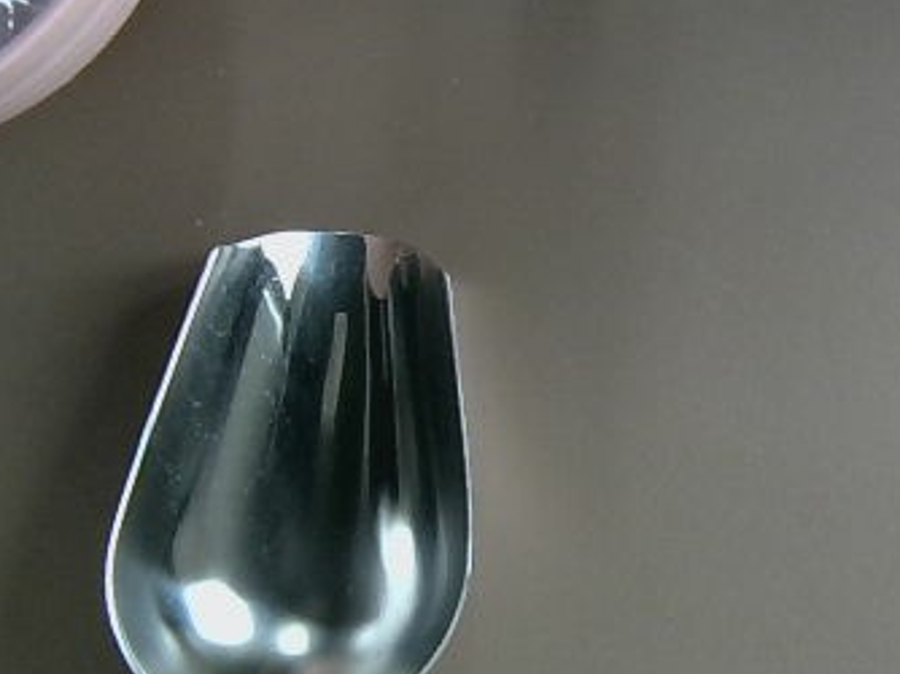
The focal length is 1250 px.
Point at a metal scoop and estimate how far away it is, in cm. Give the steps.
Pixel: (286, 575)
Edge pixels: (105, 571), (424, 671)
Apparent size = √((424 - 105)² + (671 - 571)²) = 334 px
True size ≈ 9.1 cm
Distance from the camera = focal length × true size / apparent size = 1250 × 9.1 / 334 = 34.1 cm
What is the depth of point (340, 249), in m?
0.377
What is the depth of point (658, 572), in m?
0.386
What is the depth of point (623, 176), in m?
0.390
